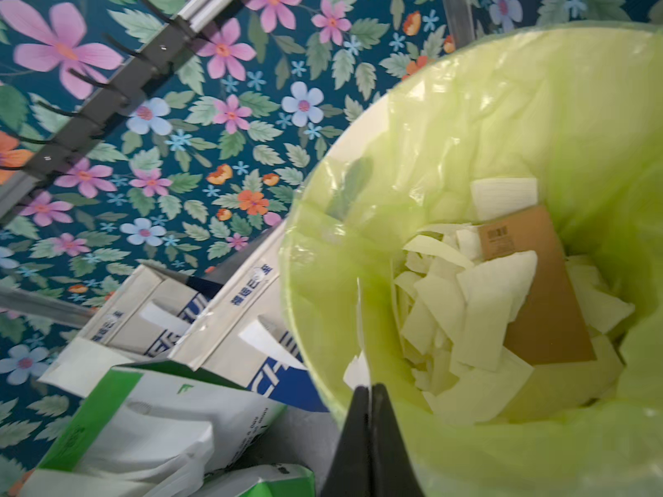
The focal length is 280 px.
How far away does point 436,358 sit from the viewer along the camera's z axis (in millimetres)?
265

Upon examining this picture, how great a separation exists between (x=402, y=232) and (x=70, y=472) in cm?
44.7

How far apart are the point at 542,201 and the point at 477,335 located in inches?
5.17

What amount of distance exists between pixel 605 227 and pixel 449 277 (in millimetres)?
134

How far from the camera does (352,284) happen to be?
0.241 meters

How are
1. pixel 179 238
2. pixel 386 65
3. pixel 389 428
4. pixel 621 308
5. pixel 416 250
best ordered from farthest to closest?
pixel 179 238 > pixel 386 65 > pixel 416 250 > pixel 621 308 > pixel 389 428

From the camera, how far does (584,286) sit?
0.218 metres

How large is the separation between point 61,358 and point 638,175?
25.92 inches

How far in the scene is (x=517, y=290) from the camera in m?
0.241

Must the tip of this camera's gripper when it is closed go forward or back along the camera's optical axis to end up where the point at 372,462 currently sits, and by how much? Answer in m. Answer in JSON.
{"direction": "back", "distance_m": 0.029}

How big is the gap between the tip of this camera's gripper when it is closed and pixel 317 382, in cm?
6.0

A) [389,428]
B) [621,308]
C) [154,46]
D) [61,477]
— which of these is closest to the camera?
[389,428]

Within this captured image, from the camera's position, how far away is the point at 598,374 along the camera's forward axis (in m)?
0.197

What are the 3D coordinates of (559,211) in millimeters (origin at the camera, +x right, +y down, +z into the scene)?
(209, -31, 231)

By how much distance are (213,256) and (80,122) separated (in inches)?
15.54

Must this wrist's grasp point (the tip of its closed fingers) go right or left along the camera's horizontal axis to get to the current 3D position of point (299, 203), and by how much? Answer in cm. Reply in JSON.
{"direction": "left", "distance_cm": 3.4}

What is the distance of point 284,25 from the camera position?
0.482 meters

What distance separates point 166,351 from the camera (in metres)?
0.494

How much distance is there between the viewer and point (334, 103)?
583 millimetres

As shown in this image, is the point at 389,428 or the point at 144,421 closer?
the point at 389,428

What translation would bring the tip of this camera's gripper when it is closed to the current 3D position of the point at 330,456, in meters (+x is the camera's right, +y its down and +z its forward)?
(-0.011, 0.244, 0.333)

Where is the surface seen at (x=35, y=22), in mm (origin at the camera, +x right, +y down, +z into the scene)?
(-419, -301, 444)

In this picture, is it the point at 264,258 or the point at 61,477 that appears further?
the point at 61,477

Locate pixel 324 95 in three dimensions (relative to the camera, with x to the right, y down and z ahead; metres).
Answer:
(-0.010, -0.293, 0.571)

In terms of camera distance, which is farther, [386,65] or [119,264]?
[119,264]

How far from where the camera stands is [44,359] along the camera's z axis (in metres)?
0.796

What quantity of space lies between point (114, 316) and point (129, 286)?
0.158 ft
